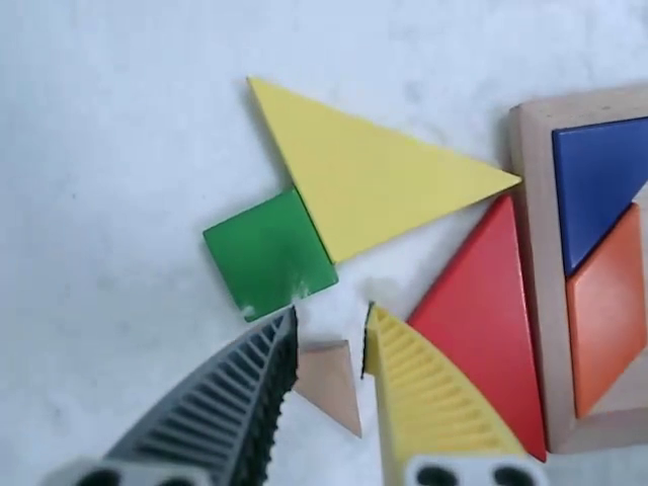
lens-to-green square at <268, 253> distance (cm): 15.7
the red triangle at <486, 314> range from camera (cm): 15.6
spatial distance the yellow triangle at <376, 178> to the small tan triangle at <329, 385> (cm): 7.6
the spot at <144, 407> range from camera (cm): 17.1
